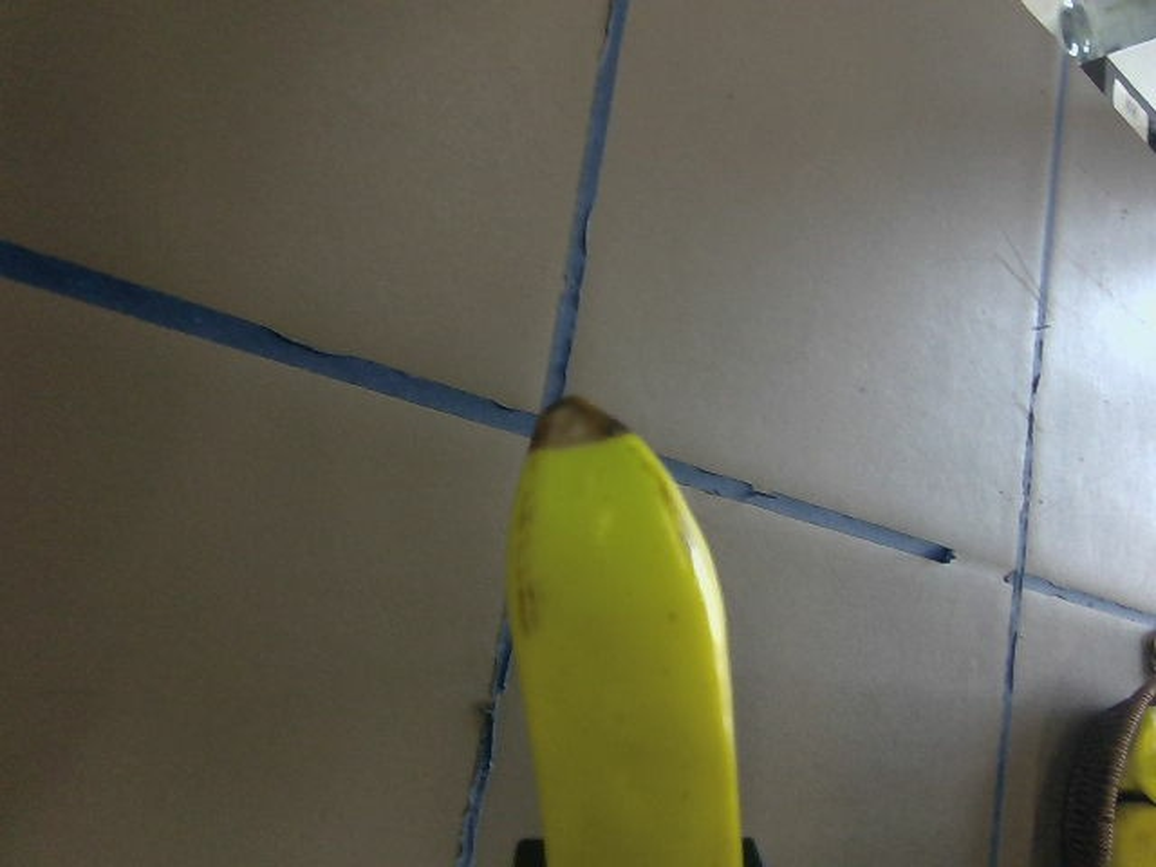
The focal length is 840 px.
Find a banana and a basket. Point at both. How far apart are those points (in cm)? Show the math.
Banana: pixel (611, 586), depth: about 12.1 cm
Basket: pixel (1109, 732), depth: about 58.1 cm
Offset in the image plane: about 40.8 cm
Depth offset = 58.1 - 12.1 = 46.0 cm
Distance = sqrt(offset in the image plane^2 + depth offset^2) = sqrt(40.8^2 + 46.0^2) = 61.5 cm
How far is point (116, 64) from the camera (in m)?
0.252
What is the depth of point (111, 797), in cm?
24.7
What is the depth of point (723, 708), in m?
0.125
